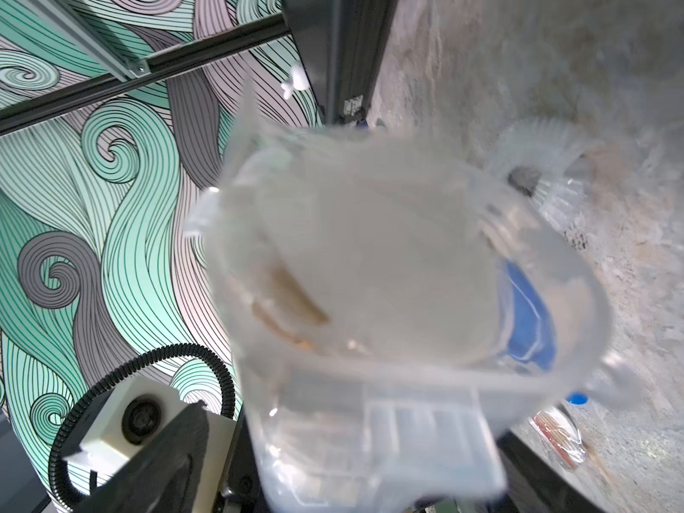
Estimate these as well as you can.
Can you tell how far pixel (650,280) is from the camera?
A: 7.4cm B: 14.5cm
B
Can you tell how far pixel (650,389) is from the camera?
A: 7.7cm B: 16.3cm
B
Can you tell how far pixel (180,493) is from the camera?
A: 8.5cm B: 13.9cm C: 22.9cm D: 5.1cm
A
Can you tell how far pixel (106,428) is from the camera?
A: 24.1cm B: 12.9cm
B
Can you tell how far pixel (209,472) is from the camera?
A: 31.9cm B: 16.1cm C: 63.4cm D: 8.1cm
B
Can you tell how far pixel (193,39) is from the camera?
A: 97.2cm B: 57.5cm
B
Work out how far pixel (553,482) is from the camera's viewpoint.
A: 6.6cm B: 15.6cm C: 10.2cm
A
